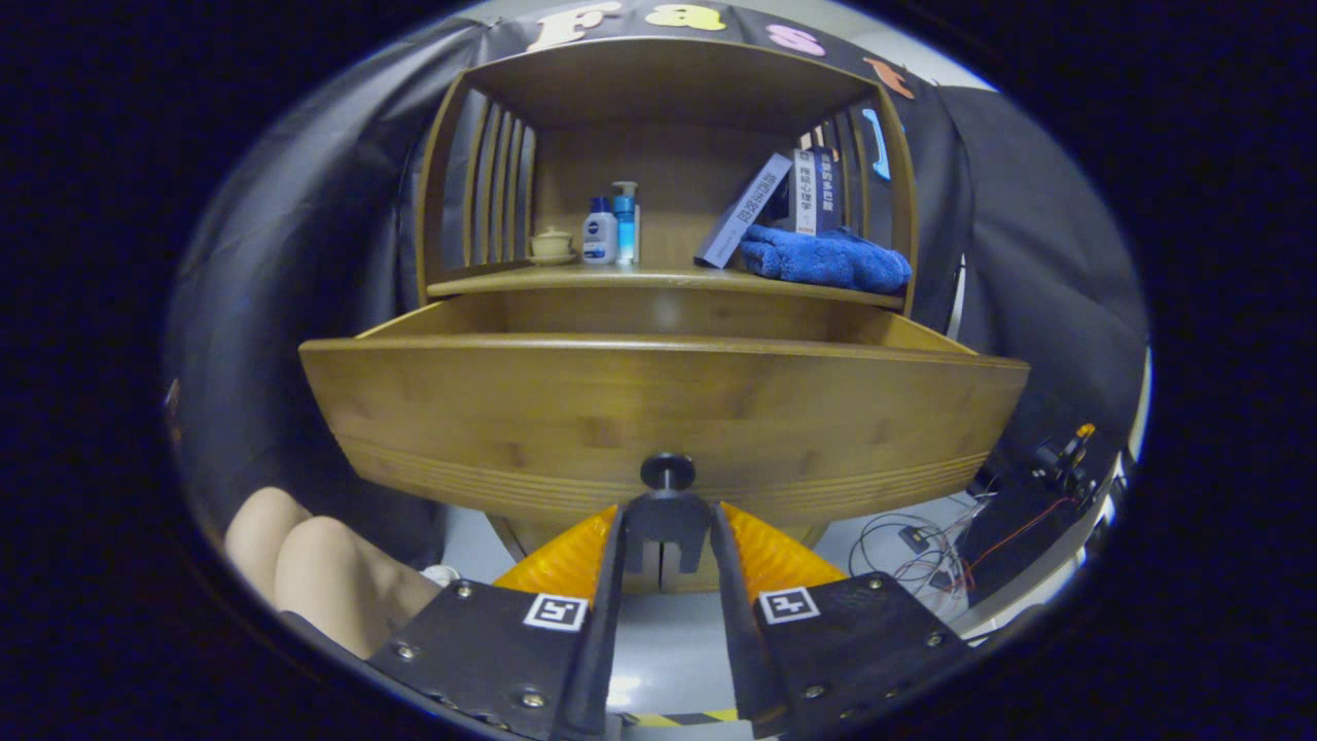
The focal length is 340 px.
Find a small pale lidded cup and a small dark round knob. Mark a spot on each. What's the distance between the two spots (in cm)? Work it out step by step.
Small pale lidded cup: at (552, 245), depth: about 51.6 cm
Small dark round knob: at (668, 470), depth: about 16.8 cm
Difference across the image: about 38.1 cm
Depth difference = 51.6 - 16.8 = 34.8 cm
Distance = sqrt(difference across the image^2 + depth difference^2) = sqrt(38.1^2 + 34.8^2) = 51.6 cm
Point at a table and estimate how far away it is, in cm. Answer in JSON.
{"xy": [616, 278], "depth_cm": 30.9}
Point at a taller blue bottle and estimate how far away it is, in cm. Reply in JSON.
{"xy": [625, 222], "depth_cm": 53.3}
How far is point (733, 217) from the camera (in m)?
0.439
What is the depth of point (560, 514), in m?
0.198
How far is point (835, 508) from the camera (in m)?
0.197
